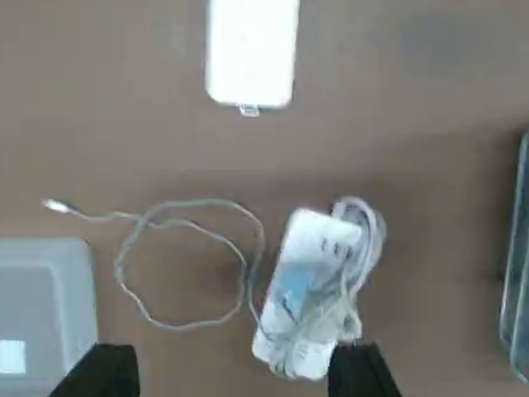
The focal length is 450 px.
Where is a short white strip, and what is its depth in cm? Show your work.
Pixel: (291, 343)
Endpoints: (295, 378), (348, 197)
Span in the image = √((348 - 295)² + (378 - 197)²) = 189 px
Actual span ≈ 21.4 cm
Depth = focal length × actual span / span in the image = 450 × 21.4 / 189 = 51.0 cm
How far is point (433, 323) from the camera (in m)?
0.54
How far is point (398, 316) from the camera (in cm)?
53.3
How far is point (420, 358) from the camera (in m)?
0.55
